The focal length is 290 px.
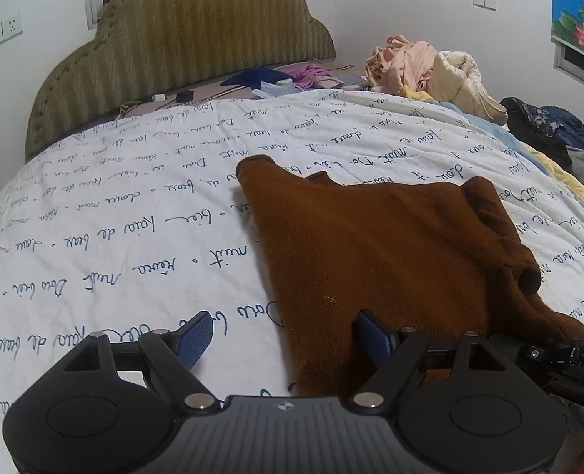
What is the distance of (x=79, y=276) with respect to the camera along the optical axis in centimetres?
21.6

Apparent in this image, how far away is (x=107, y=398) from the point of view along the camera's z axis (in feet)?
0.170

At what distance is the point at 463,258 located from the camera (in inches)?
7.10

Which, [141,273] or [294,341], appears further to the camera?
[141,273]

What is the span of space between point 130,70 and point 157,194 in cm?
94.3

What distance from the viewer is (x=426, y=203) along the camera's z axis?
0.812 ft

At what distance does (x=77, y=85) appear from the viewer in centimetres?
71.2

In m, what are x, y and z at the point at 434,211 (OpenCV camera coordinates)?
(0.128, -0.024, 0.237)

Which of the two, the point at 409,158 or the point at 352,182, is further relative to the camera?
the point at 409,158

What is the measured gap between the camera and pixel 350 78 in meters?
1.183

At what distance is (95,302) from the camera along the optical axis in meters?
0.197

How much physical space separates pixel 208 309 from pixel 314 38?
205.9 cm

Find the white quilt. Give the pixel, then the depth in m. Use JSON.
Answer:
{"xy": [134, 206], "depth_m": 0.295}

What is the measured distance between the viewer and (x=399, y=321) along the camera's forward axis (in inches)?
6.23

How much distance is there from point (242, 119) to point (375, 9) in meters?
1.939

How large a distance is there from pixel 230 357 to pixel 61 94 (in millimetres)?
1087

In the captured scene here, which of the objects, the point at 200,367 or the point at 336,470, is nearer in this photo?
the point at 336,470

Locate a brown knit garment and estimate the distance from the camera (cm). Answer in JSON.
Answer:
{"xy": [385, 253], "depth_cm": 20.6}

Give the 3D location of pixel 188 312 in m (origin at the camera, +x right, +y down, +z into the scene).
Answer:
(-0.076, 0.055, 0.196)

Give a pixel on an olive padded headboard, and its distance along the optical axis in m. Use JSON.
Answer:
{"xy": [181, 56], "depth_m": 1.011}
